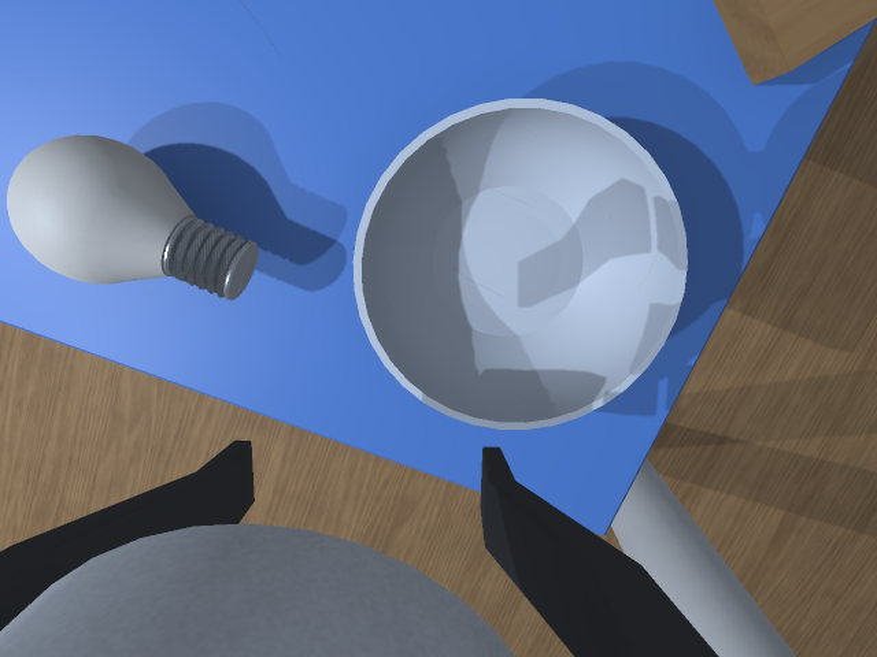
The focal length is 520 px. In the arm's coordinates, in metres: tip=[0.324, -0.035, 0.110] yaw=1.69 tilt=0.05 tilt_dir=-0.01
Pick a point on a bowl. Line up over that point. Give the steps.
Bowl: pixel (520, 263)
Where the gripper would land: (400, 367)
Error right in the image: about 0.052 m
Error up in the image: about 0.050 m
Image right, in the arm's axes = (cos(yaw), sin(yaw)) = (cos(1.69), sin(1.69)) = (-0.119, 0.993)
Image up, in the arm's axes = (-sin(yaw), cos(yaw)) = (-0.993, -0.119)
Move = error right * image right + error up * image up = 0.052 * (-0.119, 0.993) + 0.050 * (-0.993, -0.119) = (-0.056, 0.046) m
Target = tip + move = (0.324, -0.035) + (-0.056, 0.046) = (0.268, 0.011) m
Distance to move = sqrt((-0.056)^2 + 0.046^2) = 0.072 m
Lined up to begin with (within 0.02 m)? 0.072 >= 0.02, so no
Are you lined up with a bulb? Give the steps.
Bulb: pixel (118, 219)
Where the gripper would land: (400, 367)
Error right in the image: about -0.094 m
Error up in the image: about 0.067 m
Image right, in the arm's axes = (cos(yaw), sin(yaw)) = (cos(1.69), sin(1.69)) = (-0.119, 0.993)
Image up, in the arm's axes = (-sin(yaw), cos(yaw)) = (-0.993, -0.119)
Move = error right * image right + error up * image up = -0.094 * (-0.119, 0.993) + 0.067 * (-0.993, -0.119) = (-0.055, -0.101) m
Target = tip + move = (0.324, -0.035) + (-0.055, -0.101) = (0.269, -0.136) m
Distance to move = sqrt((-0.055)^2 + (-0.101)^2) = 0.115 m
Lined up (within 0.02 m)? 0.115 >= 0.02, so no
